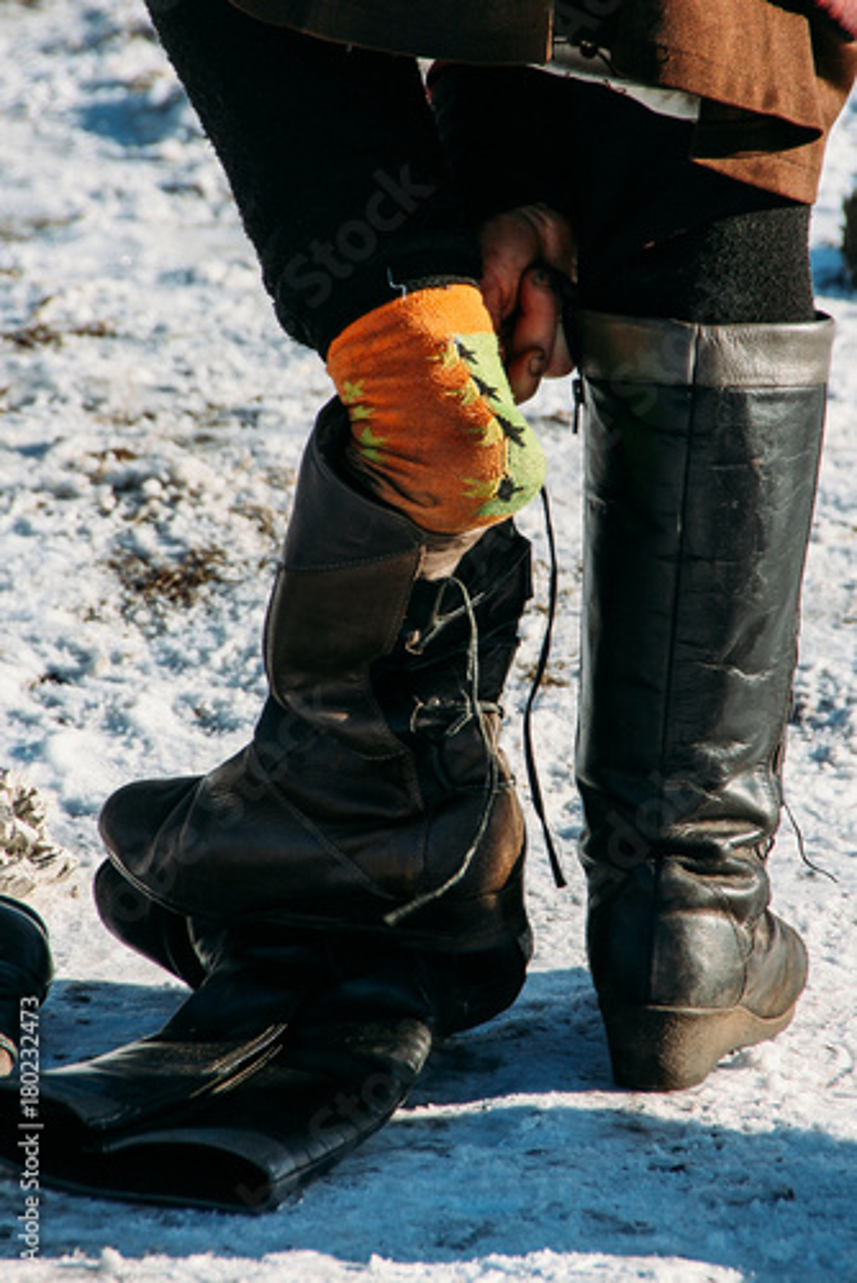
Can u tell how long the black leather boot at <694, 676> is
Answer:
approx. 38.0 centimetres
